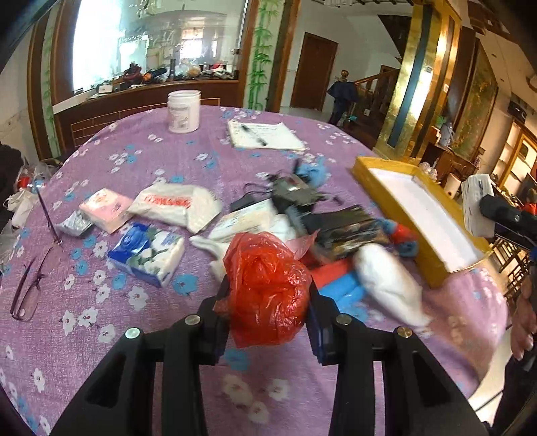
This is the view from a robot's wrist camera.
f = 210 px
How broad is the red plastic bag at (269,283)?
0.040 meters
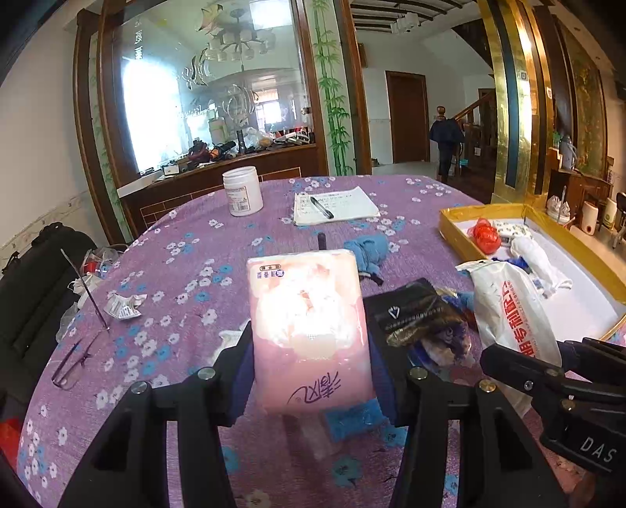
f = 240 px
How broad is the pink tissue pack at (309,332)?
0.051 meters
